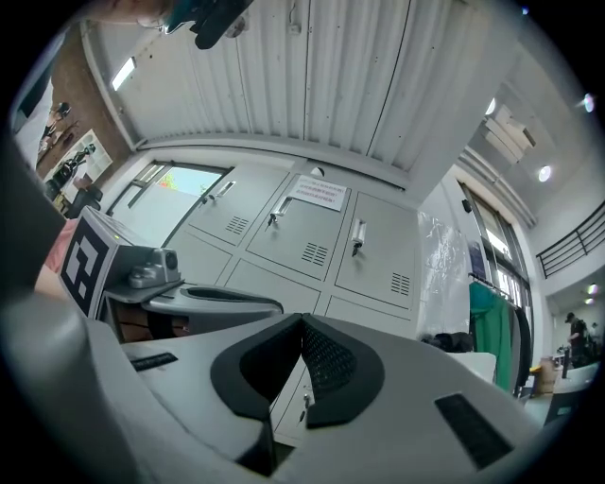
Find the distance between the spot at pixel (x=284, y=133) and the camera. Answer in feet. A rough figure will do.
5
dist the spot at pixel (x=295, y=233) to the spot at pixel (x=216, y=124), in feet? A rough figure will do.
7
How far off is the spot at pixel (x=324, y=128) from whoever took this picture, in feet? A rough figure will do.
4
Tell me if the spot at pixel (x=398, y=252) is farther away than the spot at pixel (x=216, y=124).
No
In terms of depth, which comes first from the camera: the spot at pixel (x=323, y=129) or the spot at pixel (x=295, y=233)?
spot at pixel (x=295, y=233)
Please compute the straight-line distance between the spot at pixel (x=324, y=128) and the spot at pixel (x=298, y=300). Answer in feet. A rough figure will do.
5
